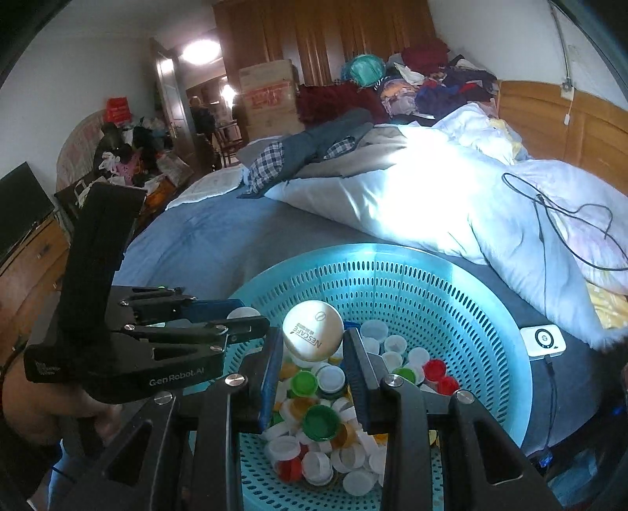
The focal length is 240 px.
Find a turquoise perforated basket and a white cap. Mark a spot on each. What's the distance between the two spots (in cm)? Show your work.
Turquoise perforated basket: at (428, 300), depth: about 30.2 cm
White cap: at (313, 325), depth: about 12.1 cm
Gap in the image plane: about 16.3 cm
Depth gap = 30.2 - 12.1 = 18.1 cm
Distance = sqrt(gap in the image plane^2 + depth gap^2) = sqrt(16.3^2 + 18.1^2) = 24.4 cm
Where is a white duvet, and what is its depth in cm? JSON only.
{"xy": [443, 197], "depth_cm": 48.3}
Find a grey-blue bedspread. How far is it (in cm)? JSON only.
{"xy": [208, 247], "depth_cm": 63.3}
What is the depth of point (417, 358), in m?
0.284
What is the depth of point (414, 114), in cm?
123.0
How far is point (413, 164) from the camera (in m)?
0.668
